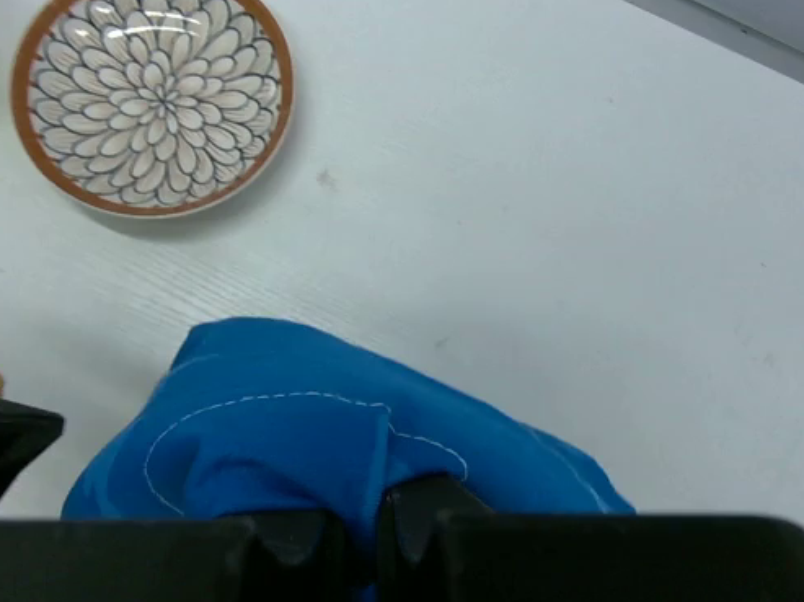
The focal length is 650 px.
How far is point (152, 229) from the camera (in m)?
0.482
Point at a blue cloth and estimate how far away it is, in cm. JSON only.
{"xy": [330, 431], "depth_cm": 11.7}
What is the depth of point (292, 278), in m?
0.481
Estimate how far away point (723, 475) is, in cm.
47.5
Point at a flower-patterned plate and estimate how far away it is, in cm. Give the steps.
Pixel: (152, 95)
Edges: (12, 88), (292, 88)
Apparent span = 292 - 12 = 280 px
True span ~ 20.3 cm
Depth = focal length * true span / apparent span = 650 * 20.3 / 280 = 47.1 cm
